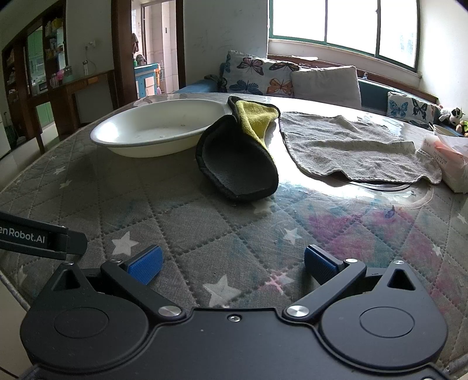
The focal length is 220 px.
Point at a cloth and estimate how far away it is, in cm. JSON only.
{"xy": [233, 156], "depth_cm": 24.7}
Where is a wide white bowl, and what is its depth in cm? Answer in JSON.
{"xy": [160, 128], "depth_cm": 36.8}
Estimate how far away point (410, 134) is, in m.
0.429
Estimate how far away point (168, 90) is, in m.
3.849
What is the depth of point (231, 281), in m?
0.137
